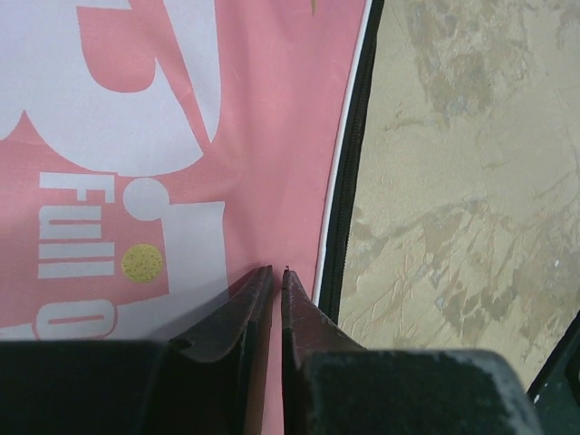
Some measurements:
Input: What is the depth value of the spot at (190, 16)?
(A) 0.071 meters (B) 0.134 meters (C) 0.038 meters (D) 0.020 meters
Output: B
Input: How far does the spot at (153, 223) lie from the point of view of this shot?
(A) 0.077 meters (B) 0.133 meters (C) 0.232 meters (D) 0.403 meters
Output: B
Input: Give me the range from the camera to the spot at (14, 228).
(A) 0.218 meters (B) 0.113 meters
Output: B
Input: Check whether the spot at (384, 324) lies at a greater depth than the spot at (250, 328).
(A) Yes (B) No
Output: A
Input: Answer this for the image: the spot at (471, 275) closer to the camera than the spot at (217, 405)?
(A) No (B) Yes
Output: A
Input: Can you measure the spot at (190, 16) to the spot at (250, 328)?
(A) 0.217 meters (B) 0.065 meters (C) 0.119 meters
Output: C
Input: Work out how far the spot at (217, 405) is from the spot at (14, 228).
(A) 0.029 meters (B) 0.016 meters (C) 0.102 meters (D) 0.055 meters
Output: C
